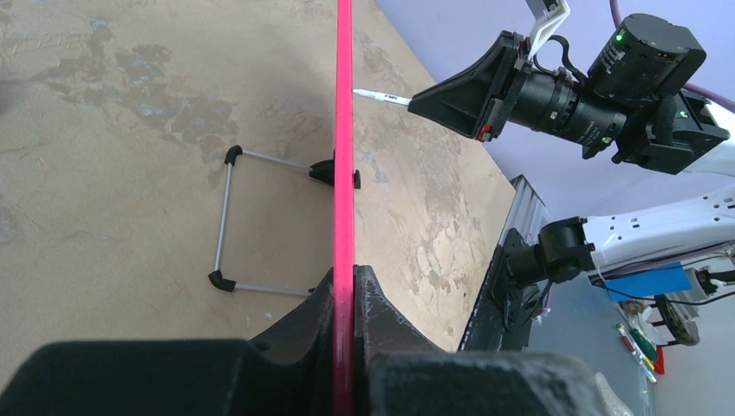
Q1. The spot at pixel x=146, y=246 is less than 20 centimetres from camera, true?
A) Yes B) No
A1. B) No

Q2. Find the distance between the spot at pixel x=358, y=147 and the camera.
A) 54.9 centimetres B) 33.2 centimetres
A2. A) 54.9 centimetres

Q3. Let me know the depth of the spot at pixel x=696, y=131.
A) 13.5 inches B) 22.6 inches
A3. A) 13.5 inches

